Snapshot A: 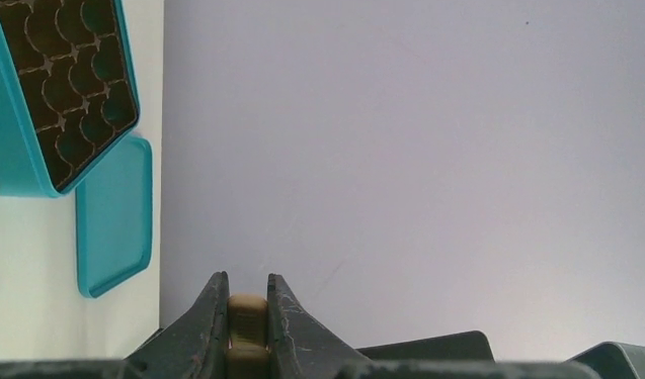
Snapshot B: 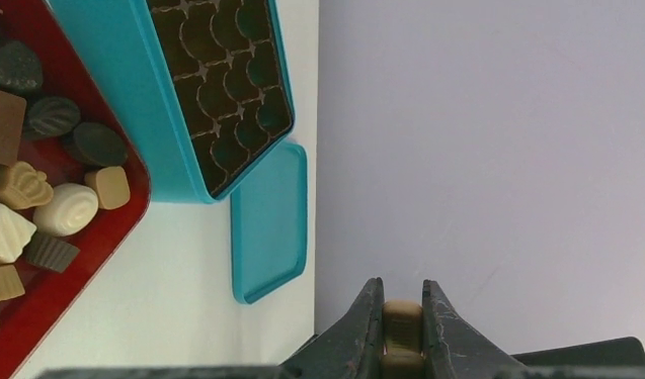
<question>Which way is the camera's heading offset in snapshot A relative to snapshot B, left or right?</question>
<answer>right</answer>
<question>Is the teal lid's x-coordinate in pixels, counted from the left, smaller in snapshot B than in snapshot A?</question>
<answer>no</answer>
